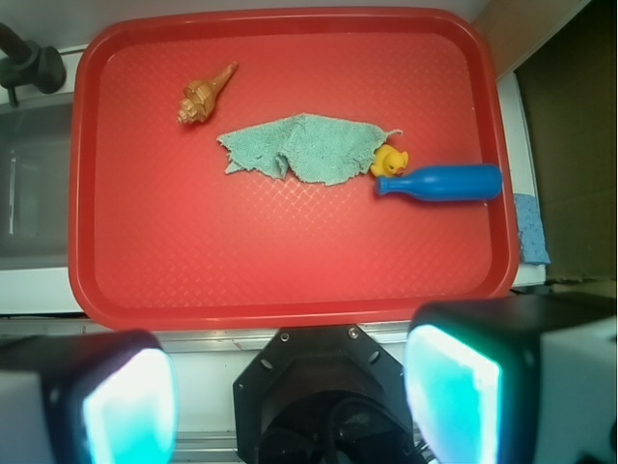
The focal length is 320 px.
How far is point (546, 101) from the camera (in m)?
0.292
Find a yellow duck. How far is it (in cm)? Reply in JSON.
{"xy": [390, 160], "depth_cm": 29.1}
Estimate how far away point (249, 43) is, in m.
0.319
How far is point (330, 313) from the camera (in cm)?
27.9
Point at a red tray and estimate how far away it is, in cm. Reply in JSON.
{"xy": [290, 314], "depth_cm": 27.9}
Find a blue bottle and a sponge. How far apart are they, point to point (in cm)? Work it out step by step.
Blue bottle: pixel (441, 183), depth ≈ 28.2 cm
Sponge: pixel (529, 230), depth ≈ 29.1 cm
Offset in the image plane ≈ 10.2 cm
Depth offset = 29.1 − 28.2 = 0.9 cm
Total distance = √(offset in the image plane² + depth offset²) = √(10.2² + 0.9²) = 10.2 cm
